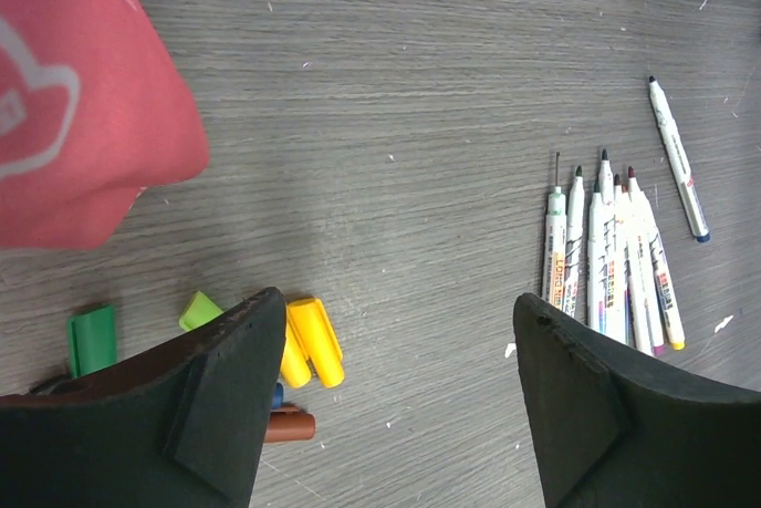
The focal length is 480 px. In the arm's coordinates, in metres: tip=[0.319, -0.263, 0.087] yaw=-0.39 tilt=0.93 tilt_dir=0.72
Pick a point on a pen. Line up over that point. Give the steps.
Pen: pixel (658, 97)
Where the gripper would land: (318, 276)
Error right in the picture ≈ 0.224 m
Error up in the picture ≈ 0.101 m
Picture right, in the arm's axes = (cos(yaw), sin(yaw)) = (cos(-0.39), sin(-0.39)) = (0.925, -0.380)
Picture up, in the arm's axes = (-sin(yaw), cos(yaw)) = (0.380, 0.925)
Move = error right × picture right + error up × picture up = 0.224 × (0.925, -0.380) + 0.101 × (0.380, 0.925) = (0.246, 0.008) m
Goal = tip + move = (0.319, -0.263) + (0.246, 0.008) = (0.565, -0.255) m
Length of the move = √(0.246² + 0.008²) = 0.246 m
Lined up to begin with (within 0.02 m)? 0.246 ≥ 0.02, so no
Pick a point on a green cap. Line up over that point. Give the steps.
Green cap: pixel (91, 328)
Where the gripper would land: (318, 276)
Error right in the picture ≈ -0.084 m
Error up in the picture ≈ -0.011 m
Picture right, in the arm's axes = (cos(yaw), sin(yaw)) = (cos(-0.39), sin(-0.39)) = (0.925, -0.380)
Picture up, in the arm's axes = (-sin(yaw), cos(yaw)) = (0.380, 0.925)
Move = error right × picture right + error up × picture up = -0.084 × (0.925, -0.380) + (-0.011) × (0.380, 0.925) = (-0.082, 0.022) m
Goal = tip + move = (0.319, -0.263) + (-0.082, 0.022) = (0.237, -0.241) m
Length of the move = √((-0.082)² + 0.022²) = 0.085 m
Lined up to begin with (within 0.02 m)? 0.085 ≥ 0.02, so no
